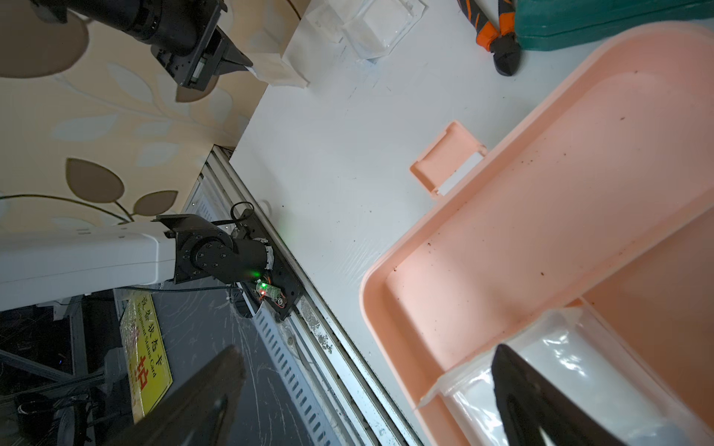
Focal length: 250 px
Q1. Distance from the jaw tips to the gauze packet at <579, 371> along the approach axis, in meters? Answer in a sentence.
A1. The gripper's remaining advance to be level with the gauze packet at <579, 371> is 0.022 meters.

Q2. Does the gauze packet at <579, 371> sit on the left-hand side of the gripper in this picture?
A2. Nope

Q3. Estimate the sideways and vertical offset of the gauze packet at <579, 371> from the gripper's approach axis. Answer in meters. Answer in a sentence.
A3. In the gripper frame, pointing the fingers straight at the gauze packet at <579, 371> calls for a shift of 0.113 meters to the right and 0.037 meters down.

